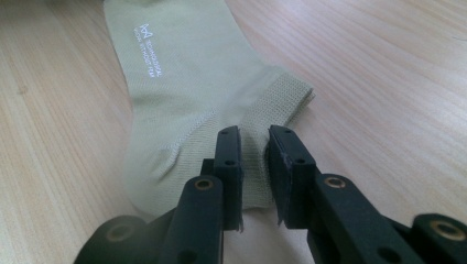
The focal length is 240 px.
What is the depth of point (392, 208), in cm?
10.8
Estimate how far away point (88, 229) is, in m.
0.103
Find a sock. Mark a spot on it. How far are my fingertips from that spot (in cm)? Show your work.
Where the fingertips would meet: pixel (252, 145), depth ≈ 11.2 cm
Sock: pixel (205, 88), depth ≈ 12.7 cm
Ahead = object depth − fingertip depth = 12.7 − 11.2 = 1.5 cm
Right of the fingertips ≈ -2.3 cm
Down from the fingertips ≈ -2.9 cm
Distance = √(ahead² + right² + down²) = √(1.5² + (-2.3)² + (-2.9)²) = 4.0 cm
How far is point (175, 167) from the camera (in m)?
0.098
